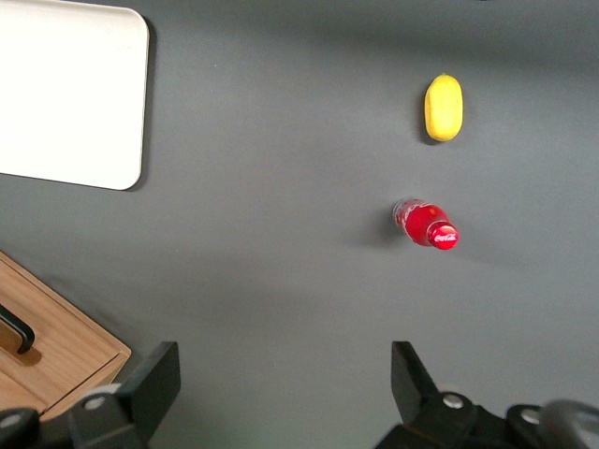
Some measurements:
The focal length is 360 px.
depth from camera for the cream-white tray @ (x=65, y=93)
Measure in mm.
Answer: 538
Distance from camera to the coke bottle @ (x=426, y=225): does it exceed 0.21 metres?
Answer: yes
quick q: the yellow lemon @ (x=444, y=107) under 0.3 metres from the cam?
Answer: no
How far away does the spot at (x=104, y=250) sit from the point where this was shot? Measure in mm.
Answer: 576
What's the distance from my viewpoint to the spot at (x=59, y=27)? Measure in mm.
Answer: 524
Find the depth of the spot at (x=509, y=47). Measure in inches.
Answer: 19.2
